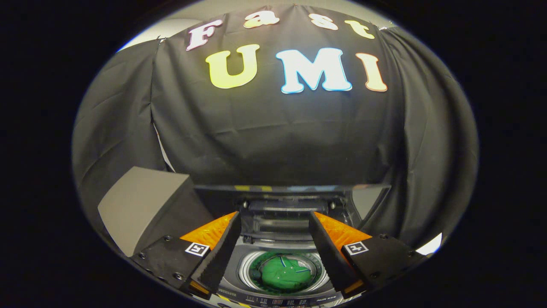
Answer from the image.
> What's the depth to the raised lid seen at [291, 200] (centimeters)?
21.1cm
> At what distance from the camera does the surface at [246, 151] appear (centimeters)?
78.6cm
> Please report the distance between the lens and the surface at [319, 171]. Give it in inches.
31.1in
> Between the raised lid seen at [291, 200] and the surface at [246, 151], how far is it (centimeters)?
62.1cm
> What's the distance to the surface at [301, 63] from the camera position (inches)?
20.4in
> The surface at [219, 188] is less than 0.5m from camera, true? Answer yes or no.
yes
